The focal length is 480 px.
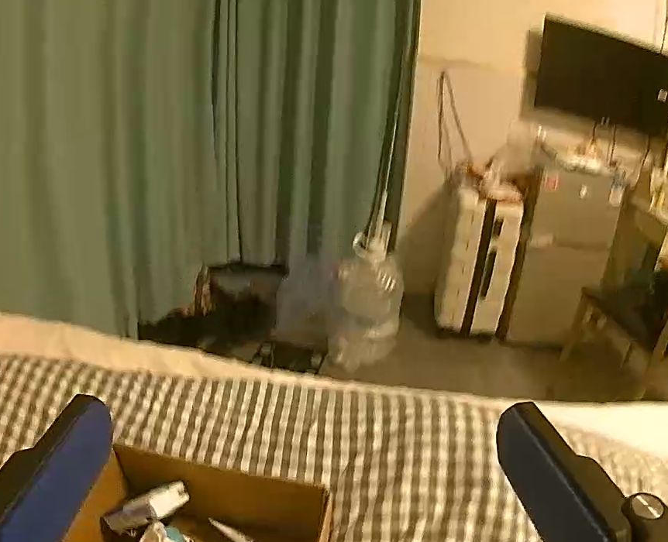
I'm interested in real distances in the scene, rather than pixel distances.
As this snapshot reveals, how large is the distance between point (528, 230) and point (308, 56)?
1.271 metres

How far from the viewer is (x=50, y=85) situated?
1020 mm

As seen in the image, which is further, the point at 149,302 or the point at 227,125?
the point at 227,125

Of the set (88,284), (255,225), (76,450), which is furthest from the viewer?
(255,225)

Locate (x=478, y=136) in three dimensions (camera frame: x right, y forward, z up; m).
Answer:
(0.681, 2.106, 0.624)

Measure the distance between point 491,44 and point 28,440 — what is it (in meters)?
2.230

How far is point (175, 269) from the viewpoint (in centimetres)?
195.4

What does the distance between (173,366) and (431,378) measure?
127.2 cm

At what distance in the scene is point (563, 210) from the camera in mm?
1787

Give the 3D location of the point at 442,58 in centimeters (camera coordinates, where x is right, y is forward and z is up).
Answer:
(51.2, 201.4, 97.6)

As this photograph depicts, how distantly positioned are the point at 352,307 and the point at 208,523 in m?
1.362

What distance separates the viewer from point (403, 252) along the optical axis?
2391 mm

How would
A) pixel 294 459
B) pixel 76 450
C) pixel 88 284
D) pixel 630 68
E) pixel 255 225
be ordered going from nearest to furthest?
pixel 76 450
pixel 294 459
pixel 88 284
pixel 630 68
pixel 255 225

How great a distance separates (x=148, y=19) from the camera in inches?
55.44

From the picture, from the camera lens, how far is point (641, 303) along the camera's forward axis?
1.525 meters

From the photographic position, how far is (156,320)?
6.152ft

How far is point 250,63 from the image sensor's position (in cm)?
214.3

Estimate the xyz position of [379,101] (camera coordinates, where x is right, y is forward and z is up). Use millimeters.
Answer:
(222, 2172, 807)

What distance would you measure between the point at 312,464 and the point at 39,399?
33.5cm

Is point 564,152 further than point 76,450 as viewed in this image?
Yes

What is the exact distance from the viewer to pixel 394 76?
2.141 meters

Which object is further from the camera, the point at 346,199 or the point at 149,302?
the point at 346,199

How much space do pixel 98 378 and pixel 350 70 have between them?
197.5cm
